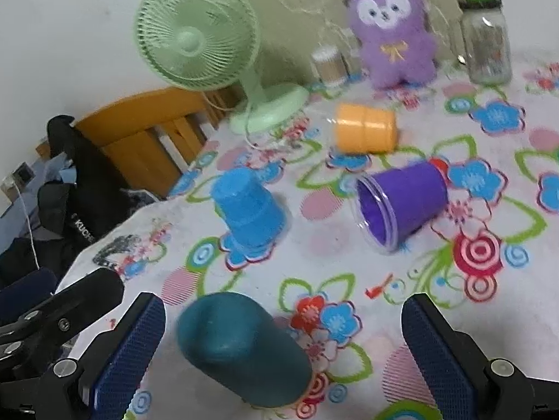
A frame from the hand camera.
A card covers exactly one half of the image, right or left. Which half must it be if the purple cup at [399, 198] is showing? left
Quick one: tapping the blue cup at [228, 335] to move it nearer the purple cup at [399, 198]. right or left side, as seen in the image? left
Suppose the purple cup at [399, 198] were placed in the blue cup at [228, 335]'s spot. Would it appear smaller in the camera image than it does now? no
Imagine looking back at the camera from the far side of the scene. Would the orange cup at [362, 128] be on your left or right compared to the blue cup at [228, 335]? left
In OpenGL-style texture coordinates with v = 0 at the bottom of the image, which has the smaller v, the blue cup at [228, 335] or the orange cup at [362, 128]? the blue cup
